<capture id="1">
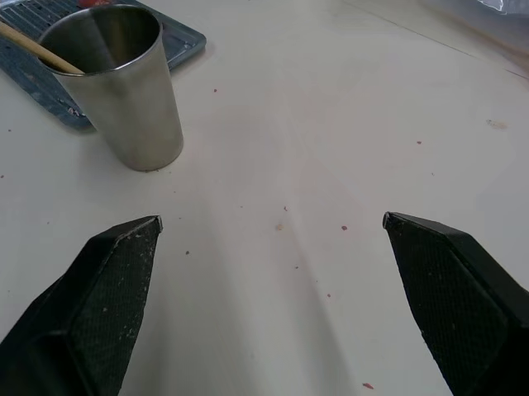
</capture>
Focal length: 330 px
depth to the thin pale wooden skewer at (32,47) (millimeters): 167
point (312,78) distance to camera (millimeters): 296
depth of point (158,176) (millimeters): 241
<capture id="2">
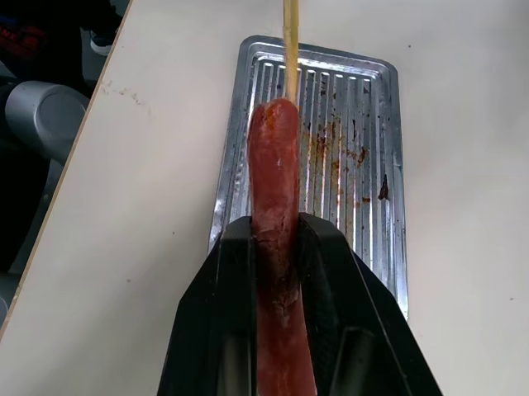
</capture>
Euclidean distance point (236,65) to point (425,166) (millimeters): 175
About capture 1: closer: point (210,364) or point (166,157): point (210,364)
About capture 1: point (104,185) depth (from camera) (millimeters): 238
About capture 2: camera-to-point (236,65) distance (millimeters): 265
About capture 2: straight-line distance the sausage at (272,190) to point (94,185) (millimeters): 183
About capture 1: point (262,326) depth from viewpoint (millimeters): 179
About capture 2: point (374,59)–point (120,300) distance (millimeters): 273
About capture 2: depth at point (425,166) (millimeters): 264
